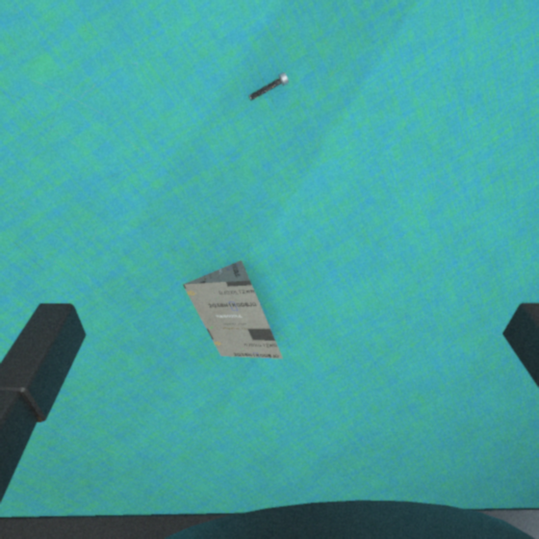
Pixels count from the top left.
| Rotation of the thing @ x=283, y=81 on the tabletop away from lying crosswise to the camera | 26° |
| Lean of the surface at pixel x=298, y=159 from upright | 90° |
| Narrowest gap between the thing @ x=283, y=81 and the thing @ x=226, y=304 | 14.0 cm |
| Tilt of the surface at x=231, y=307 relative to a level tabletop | 35° |
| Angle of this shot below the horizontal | 60° |
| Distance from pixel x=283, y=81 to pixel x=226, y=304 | 19.5 cm |
